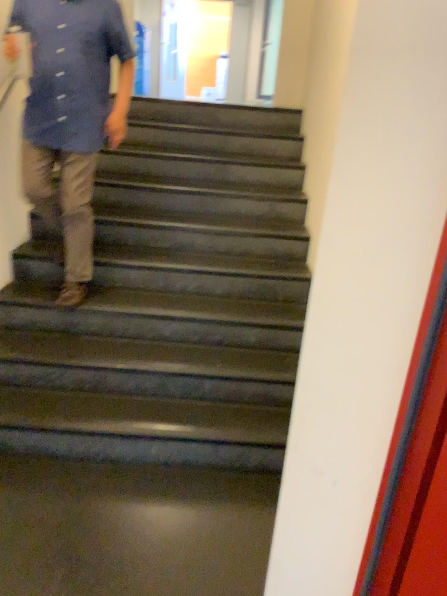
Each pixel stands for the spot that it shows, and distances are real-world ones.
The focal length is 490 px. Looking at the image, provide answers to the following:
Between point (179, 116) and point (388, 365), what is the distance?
335 centimetres

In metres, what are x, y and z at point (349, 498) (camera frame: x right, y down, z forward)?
(0.22, 0.37, 0.87)

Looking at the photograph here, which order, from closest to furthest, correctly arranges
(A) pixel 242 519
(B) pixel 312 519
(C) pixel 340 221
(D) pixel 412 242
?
(D) pixel 412 242 < (C) pixel 340 221 < (B) pixel 312 519 < (A) pixel 242 519

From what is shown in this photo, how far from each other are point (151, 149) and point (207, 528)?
2.46 m

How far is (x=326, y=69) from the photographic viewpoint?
9.17ft

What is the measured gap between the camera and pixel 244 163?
3.34 m

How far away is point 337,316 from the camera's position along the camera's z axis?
88 centimetres

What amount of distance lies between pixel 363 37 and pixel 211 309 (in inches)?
75.6

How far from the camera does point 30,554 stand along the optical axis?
1710 millimetres

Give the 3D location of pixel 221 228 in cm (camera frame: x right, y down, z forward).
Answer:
(-1, -38, 297)

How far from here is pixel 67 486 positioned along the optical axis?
2023 millimetres

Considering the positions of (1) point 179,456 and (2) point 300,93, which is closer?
(1) point 179,456

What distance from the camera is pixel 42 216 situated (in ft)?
9.10

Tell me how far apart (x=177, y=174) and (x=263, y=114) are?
38.8 inches

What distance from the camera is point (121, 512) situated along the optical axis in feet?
6.28

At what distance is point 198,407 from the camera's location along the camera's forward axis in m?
2.32

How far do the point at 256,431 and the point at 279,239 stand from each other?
1176mm

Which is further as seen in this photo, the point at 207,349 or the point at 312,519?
the point at 207,349

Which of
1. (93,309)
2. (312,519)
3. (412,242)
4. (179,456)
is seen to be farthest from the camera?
(93,309)

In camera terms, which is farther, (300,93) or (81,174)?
(300,93)

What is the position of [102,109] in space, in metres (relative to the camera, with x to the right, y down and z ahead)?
(-0.56, -0.85, 2.30)

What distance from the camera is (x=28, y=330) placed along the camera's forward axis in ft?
8.30

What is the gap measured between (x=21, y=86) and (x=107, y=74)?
0.44 meters
